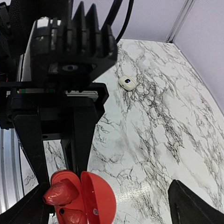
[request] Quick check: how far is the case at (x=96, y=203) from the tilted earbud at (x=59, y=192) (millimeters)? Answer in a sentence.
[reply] A straight line from the case at (x=96, y=203) to the tilted earbud at (x=59, y=192) would be 24 mm long.
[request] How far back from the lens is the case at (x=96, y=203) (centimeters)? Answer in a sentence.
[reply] The camera sees the case at (x=96, y=203) at a depth of 8.6 cm.
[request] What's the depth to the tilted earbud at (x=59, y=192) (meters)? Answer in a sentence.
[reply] The tilted earbud at (x=59, y=192) appears at a camera distance of 0.086 m.
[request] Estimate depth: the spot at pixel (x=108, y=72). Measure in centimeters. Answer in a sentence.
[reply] From the viewpoint of this photo, the spot at pixel (x=108, y=72) is 51.7 cm away.
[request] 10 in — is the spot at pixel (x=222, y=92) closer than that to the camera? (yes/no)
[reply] No.
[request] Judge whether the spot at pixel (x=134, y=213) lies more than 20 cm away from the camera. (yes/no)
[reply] Yes.
